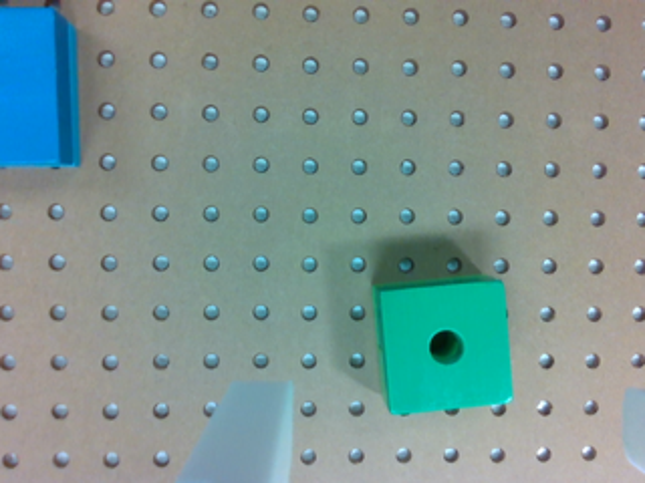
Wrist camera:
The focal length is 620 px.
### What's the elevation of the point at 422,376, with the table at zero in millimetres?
31 mm.

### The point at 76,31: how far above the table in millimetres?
0 mm.

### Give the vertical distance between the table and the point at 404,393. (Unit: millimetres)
31 mm.

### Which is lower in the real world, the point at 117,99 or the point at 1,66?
The point at 117,99.

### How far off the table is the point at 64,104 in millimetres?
18 mm.

